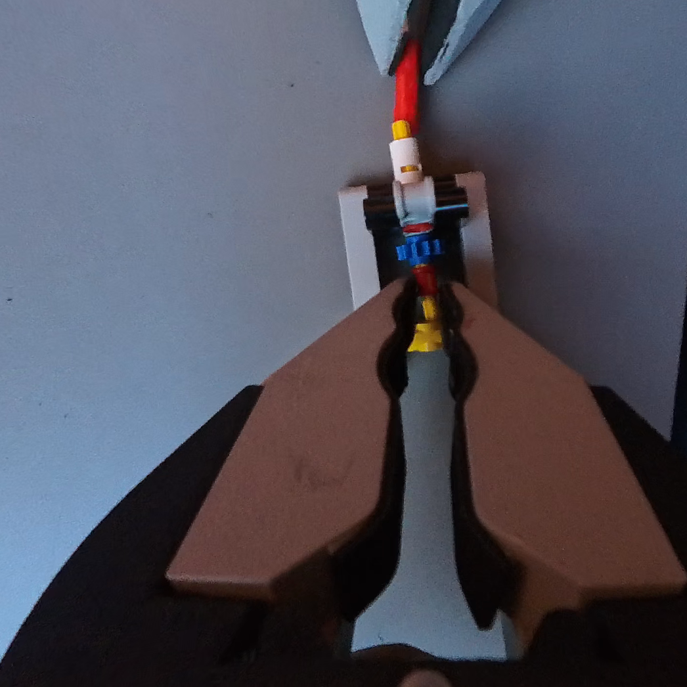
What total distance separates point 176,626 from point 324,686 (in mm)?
21

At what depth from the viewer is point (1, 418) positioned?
5.91 inches

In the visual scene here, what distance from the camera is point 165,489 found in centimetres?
8.2

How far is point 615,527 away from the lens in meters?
0.066

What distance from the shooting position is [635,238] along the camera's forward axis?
160mm

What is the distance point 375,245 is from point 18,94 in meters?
0.094

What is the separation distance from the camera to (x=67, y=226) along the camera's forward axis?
148mm

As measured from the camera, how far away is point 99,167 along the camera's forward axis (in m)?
0.148

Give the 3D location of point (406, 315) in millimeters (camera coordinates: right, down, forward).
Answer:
(16, -6, 121)

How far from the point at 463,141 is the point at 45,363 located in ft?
0.422

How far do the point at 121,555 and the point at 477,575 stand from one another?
4.7cm

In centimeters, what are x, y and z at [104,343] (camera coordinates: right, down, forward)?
(-6.0, 0.0, 15.1)

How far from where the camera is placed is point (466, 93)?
0.153 metres

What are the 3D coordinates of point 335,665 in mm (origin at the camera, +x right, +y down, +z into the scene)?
(0, 32, 54)

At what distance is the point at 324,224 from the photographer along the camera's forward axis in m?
0.153

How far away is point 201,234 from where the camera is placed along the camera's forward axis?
0.151 m
